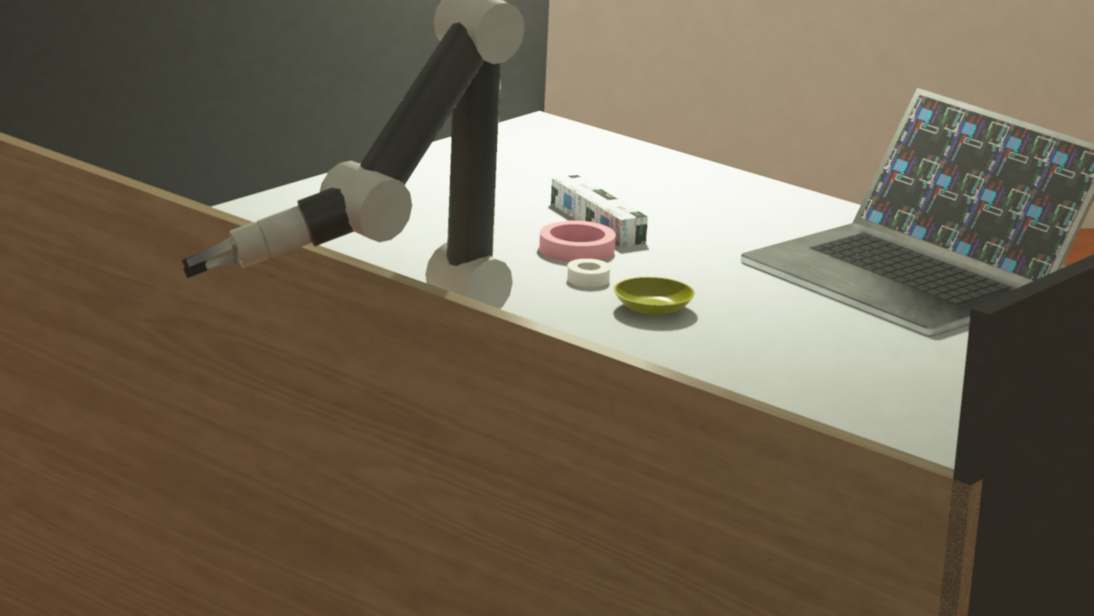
Hey, which is nearer the camera, the box at [598, 209] or the surface at [445, 266]?
surface at [445, 266]
If I'm looking through this camera, how far away is the bowl at [653, 295]? Report lengths in m. Leave out the unit.
3.63
What's the z-distance of the surface at [273, 23] from the camera? Report lengths in m. Leave out the unit.
3.90
